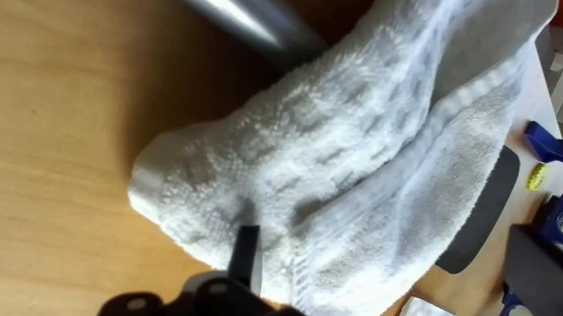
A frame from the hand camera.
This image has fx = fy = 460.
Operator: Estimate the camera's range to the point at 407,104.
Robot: Close to 0.195 m.
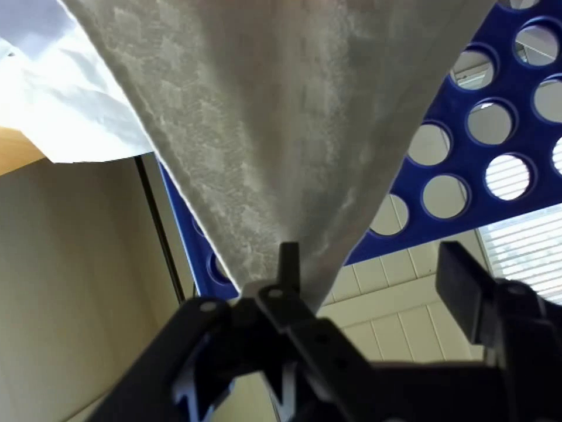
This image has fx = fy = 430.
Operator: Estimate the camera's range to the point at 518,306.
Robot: Close to 0.114 m.
